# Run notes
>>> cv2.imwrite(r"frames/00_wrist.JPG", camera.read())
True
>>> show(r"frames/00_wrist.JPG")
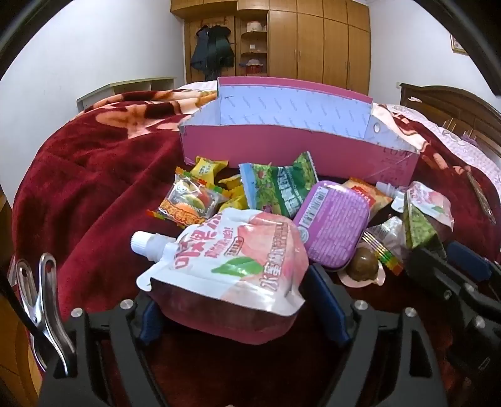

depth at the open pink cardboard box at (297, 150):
17.1 cm.
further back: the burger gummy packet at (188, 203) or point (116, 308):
The burger gummy packet at (188, 203).
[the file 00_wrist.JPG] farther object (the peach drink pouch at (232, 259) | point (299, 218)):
Point (299, 218).
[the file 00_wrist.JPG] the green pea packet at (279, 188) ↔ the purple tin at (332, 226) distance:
5.2 cm.
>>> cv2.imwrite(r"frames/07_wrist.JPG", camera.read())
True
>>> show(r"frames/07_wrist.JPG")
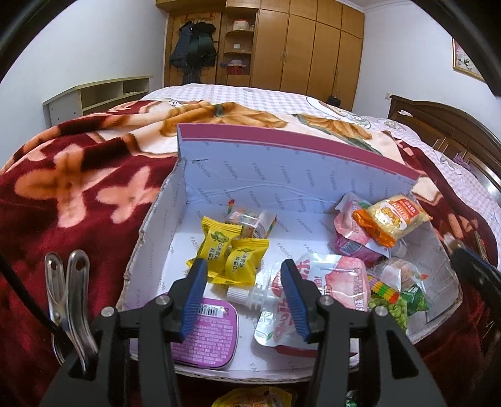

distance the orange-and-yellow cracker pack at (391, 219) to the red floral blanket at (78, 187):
36.6 cm.
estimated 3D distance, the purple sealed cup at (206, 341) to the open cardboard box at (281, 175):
15.5 cm.
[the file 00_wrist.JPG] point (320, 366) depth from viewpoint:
7.0 cm.
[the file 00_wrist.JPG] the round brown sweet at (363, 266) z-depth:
10.7 cm.
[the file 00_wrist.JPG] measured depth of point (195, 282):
7.1 cm.
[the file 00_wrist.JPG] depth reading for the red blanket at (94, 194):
15.9 cm.
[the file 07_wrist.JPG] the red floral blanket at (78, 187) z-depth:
18.8 cm.
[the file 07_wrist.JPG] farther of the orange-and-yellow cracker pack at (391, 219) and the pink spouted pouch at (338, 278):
The orange-and-yellow cracker pack.
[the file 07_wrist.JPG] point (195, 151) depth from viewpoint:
16.5 cm.
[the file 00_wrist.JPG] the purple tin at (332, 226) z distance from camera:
11.5 cm.
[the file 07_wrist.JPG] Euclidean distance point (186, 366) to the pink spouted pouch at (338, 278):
11.1 cm.
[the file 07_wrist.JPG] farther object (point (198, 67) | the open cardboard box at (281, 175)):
Point (198, 67).
